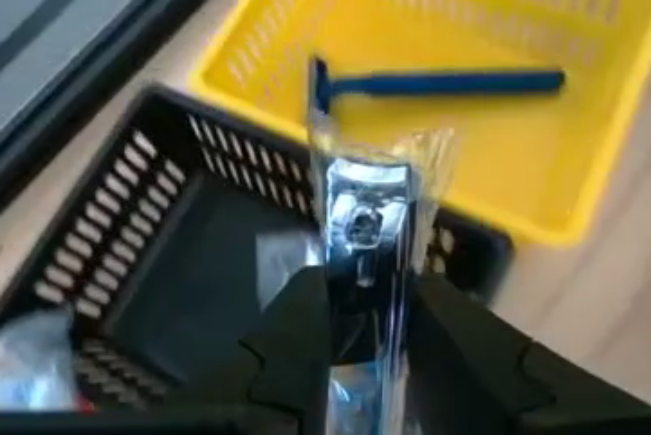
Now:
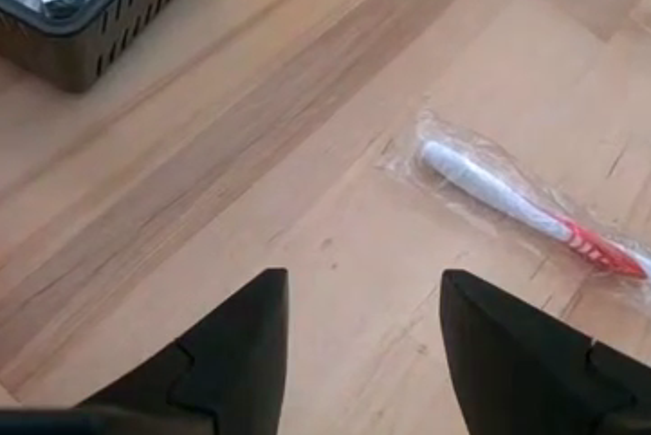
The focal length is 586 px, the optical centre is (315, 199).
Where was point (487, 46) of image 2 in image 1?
out of view
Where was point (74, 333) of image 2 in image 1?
out of view
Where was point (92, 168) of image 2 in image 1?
out of view
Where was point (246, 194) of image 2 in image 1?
out of view
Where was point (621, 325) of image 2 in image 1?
out of view
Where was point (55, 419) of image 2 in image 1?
on the gripper
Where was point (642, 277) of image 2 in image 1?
out of view
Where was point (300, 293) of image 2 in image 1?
out of view
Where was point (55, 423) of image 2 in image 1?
on the gripper
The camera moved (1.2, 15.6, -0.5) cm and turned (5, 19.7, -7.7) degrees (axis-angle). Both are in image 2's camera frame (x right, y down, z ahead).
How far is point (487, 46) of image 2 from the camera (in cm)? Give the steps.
In image 1: out of view, so can't triangulate
Estimated depth ≈ 25.4 cm
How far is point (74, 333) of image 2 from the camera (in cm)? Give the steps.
In image 1: out of view, so can't triangulate
Estimated depth ≈ 16.8 cm
